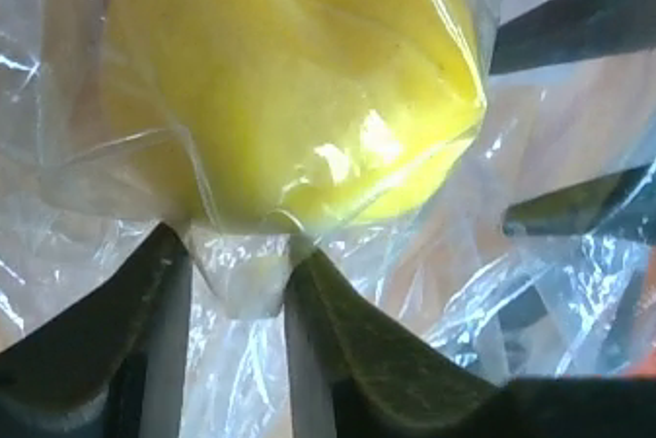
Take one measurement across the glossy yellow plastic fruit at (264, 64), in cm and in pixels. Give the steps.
True size: about 7.4 cm
Edge pixels: (102, 64), (475, 64)
Size in pixels = 475 - 102 = 373 px
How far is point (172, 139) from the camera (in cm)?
13.7
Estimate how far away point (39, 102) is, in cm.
15.4
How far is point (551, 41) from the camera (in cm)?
17.7
